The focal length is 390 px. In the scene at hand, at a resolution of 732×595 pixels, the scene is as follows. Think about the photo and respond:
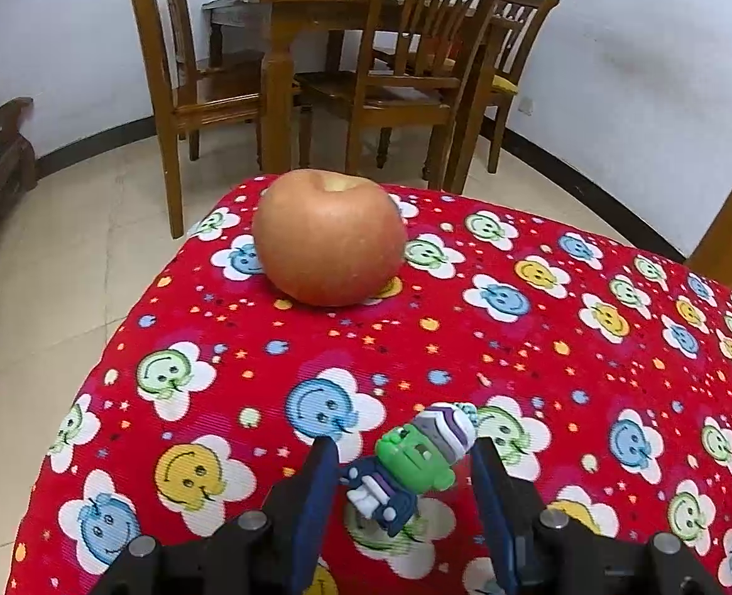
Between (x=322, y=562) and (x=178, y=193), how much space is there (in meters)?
1.217

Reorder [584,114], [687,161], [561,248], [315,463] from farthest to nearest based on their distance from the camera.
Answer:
[584,114], [687,161], [561,248], [315,463]

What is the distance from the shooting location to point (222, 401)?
0.483 ft

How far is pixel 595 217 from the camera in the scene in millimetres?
1549

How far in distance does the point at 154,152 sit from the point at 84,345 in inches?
49.62

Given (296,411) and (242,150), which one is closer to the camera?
(296,411)

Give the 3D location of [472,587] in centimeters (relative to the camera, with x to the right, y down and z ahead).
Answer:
(3.4, 9.7, 9.9)

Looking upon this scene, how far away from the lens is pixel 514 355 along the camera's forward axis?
17.9cm

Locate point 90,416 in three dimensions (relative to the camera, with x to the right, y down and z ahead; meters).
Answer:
(-0.122, 0.046, 0.131)

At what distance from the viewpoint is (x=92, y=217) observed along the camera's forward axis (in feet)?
4.155

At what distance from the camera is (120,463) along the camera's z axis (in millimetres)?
118

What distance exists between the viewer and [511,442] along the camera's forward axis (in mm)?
143

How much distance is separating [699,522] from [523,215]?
24.5 cm

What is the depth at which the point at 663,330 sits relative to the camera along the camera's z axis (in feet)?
0.674

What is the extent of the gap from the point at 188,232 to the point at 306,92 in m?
0.592

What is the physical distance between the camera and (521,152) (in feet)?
6.148

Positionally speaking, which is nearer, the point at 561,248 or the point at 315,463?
the point at 315,463

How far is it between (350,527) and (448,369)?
3.28 inches

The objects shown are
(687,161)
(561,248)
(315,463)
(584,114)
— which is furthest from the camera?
(584,114)

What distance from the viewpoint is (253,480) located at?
0.124 meters

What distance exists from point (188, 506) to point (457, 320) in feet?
0.490

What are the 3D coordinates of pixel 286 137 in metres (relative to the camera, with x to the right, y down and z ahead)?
(-0.225, -0.446, 0.994)

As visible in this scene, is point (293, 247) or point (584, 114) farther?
point (584, 114)
